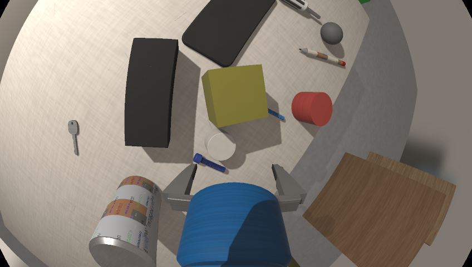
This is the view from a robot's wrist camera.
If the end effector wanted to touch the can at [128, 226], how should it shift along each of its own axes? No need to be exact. 0.09 m left, 0.02 m down and 0.07 m back in the gripper frame.
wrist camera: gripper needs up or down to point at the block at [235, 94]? Looks like up.
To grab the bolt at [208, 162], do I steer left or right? For the bolt at [208, 162], it's left.
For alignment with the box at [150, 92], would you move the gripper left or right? The box at [150, 92]? left.
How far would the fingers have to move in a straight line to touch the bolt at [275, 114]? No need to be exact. The bolt at [275, 114] is 0.11 m away.
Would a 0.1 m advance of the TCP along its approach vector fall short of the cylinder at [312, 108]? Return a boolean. false
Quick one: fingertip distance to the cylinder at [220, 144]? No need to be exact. It measures 0.04 m.
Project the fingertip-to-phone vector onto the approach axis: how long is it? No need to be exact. Close to 0.10 m.
